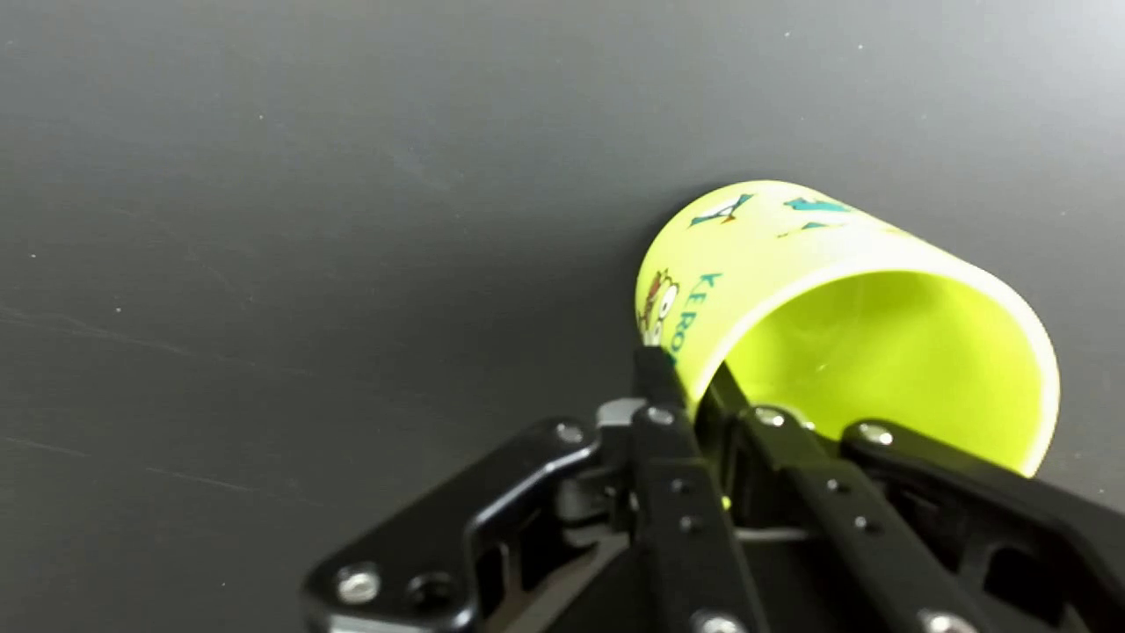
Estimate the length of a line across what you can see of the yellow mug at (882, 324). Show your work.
True size ≈ 11.4 cm
Opposite edges: (637, 280), (1054, 355)
Size in pixels = sqrt((1054 - 637)^2 + (355 - 280)^2) = 424 px
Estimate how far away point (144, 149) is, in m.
0.221
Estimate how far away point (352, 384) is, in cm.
25.4
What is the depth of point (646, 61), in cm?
21.3
